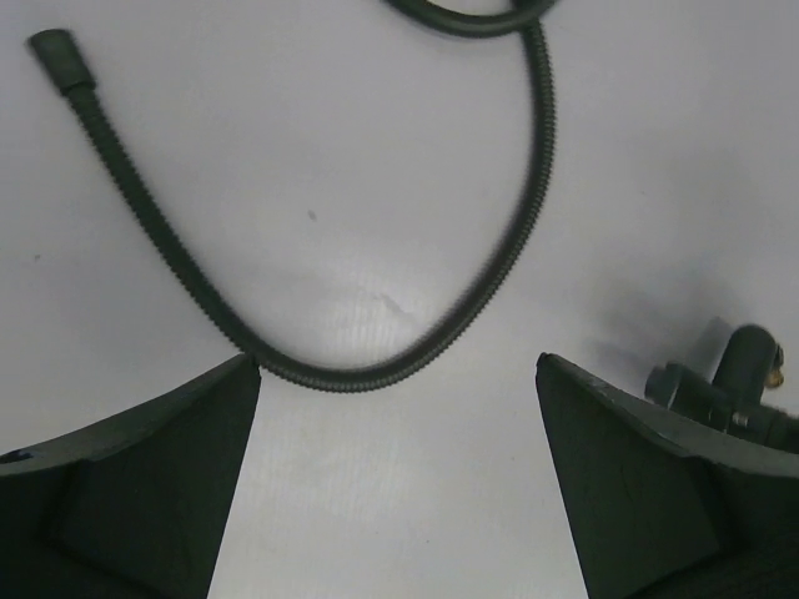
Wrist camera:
Does reaching the hose at (x=54, y=46) mean moving the hand left or right?
Left.
Tool tip moves 40 centimetres along its heading. Still short of the hose at (x=54, y=46) afterwards?
No.
